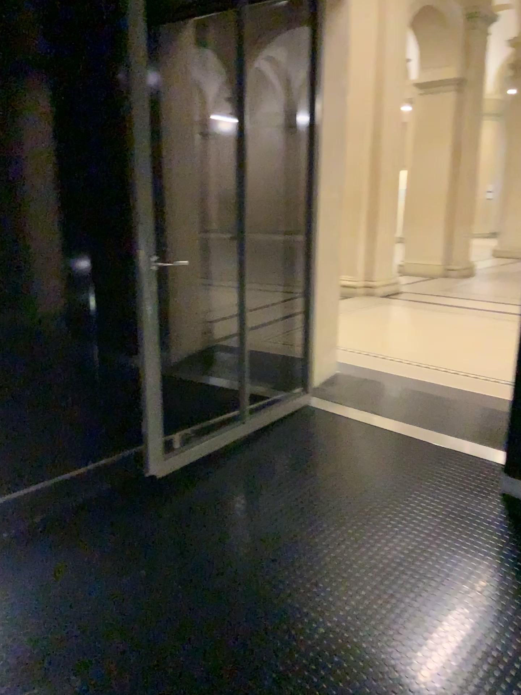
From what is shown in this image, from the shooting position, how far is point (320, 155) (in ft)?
12.8

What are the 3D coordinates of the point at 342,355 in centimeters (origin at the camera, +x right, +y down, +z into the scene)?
(70, 13, 490)

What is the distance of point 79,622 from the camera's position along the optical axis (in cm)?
201

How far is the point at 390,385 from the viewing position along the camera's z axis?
4156mm

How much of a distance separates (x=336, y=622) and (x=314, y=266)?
2.57 m

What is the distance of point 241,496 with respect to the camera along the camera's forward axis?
108 inches

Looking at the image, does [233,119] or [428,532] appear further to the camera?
[233,119]

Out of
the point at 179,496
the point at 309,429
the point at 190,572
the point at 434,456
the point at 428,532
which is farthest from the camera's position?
the point at 309,429

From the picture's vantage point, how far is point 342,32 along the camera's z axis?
12.7 feet

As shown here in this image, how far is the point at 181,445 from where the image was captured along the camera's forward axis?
118 inches

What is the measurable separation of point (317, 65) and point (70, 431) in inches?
109

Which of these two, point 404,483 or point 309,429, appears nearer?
point 404,483

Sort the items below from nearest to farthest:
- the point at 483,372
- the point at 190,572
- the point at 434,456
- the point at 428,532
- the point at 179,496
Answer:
the point at 190,572
the point at 428,532
the point at 179,496
the point at 434,456
the point at 483,372

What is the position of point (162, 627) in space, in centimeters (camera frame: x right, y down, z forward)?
(-33, 98, 197)

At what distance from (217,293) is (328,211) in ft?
4.38

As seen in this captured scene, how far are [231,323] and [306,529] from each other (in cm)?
120

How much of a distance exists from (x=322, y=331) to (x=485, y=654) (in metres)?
2.69

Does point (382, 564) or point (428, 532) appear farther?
point (428, 532)

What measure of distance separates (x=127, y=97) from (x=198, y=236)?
30.6 inches

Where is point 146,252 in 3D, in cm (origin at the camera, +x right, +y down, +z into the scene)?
(-54, -42, 276)

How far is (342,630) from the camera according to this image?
193cm

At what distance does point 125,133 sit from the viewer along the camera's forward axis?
103 inches

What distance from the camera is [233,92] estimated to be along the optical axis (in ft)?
9.50
